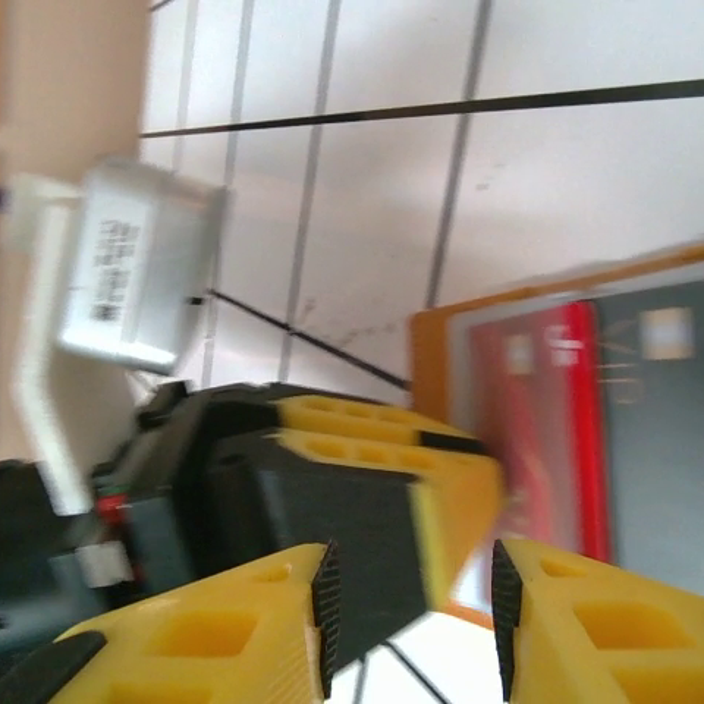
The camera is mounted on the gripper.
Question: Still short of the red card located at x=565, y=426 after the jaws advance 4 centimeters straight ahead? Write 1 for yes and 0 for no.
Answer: 1

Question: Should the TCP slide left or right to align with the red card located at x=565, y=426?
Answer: right

